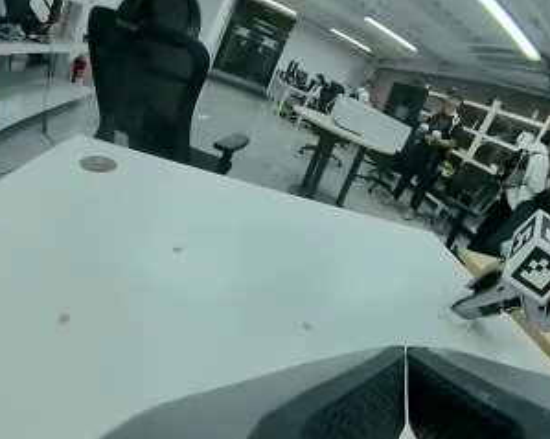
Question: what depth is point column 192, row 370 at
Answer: Depth: 0.213 m.

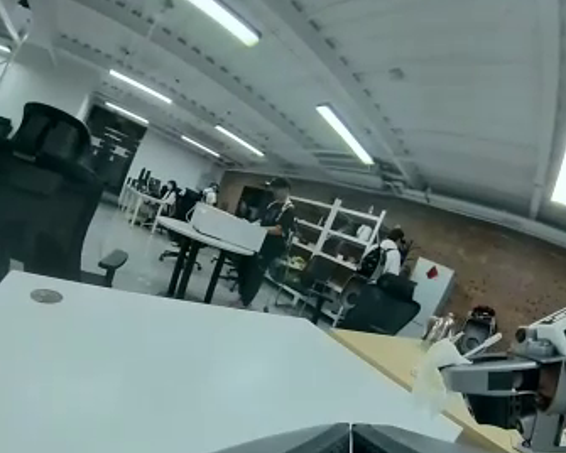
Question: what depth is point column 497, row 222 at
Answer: Depth: 2.843 m.

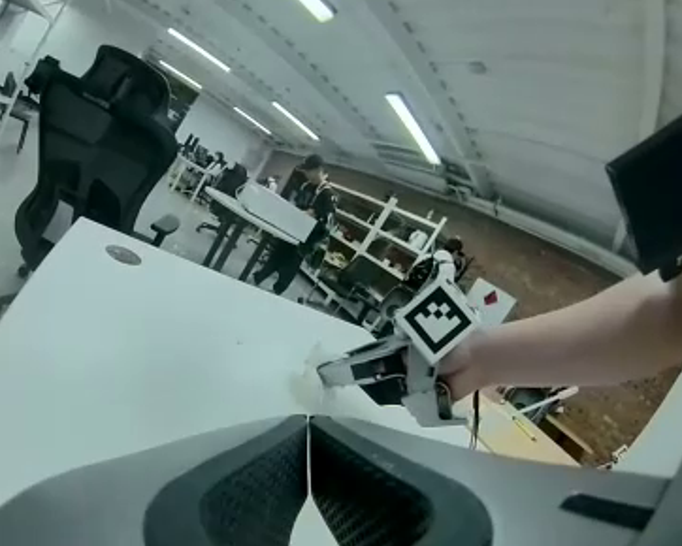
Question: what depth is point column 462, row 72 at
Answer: Depth: 2.225 m.

